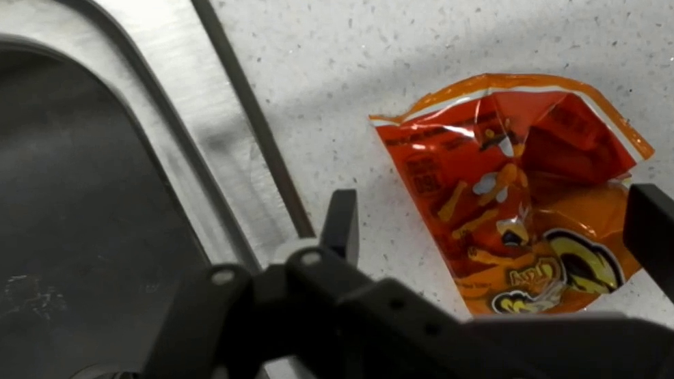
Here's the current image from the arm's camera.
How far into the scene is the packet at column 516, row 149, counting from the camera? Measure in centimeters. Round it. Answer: Along the camera's viewing axis, the packet at column 516, row 149 is 18cm out.
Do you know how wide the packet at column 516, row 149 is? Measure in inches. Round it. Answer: Measured across, the packet at column 516, row 149 comes to 4in.
